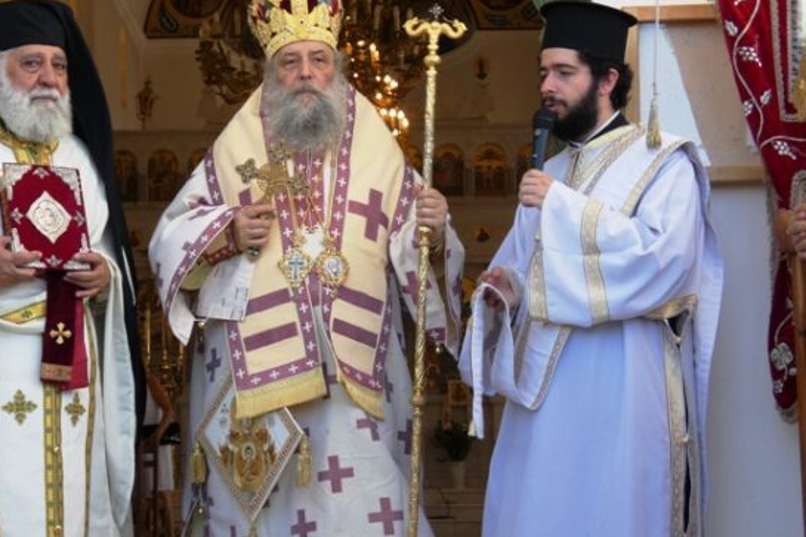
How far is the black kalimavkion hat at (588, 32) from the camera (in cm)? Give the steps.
Opposite edges: (540, 7), (635, 25)
True span across the view ≈ 22.1 cm
Apparent span = √((635 − 540)² + (25 − 7)²) = 97 px
Focal length ≈ 1760 px
Depth = focal length × true span ÷ apparent span = 1760 × 22.1 ÷ 97 = 401.0 cm
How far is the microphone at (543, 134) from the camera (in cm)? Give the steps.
Opposite edges: (544, 107), (539, 169)
True span across the view ≈ 14.1 cm
Apparent span = √((544 − 539)² + (169 − 107)²) = 62 px
Depth = focal length × true span ÷ apparent span = 1760 × 14.1 ÷ 62 = 400.3 cm
